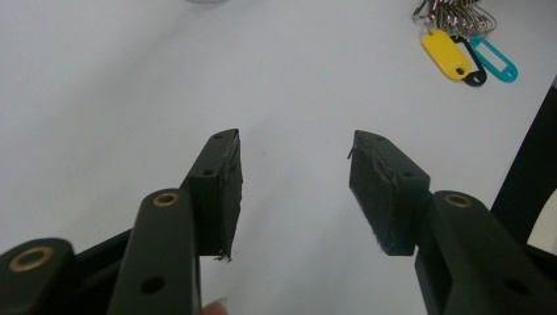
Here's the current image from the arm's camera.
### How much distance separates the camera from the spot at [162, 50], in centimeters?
Somewhere near 19.4 centimeters.

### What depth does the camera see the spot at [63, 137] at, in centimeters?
Looks like 16.4 centimeters.

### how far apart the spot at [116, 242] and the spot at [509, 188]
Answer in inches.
It's about 10.9 inches.

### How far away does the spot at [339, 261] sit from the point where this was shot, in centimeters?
Maybe 16.3 centimeters.

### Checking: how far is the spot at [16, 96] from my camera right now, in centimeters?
I'd estimate 16.8 centimeters.

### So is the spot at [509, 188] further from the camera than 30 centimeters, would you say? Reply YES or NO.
NO

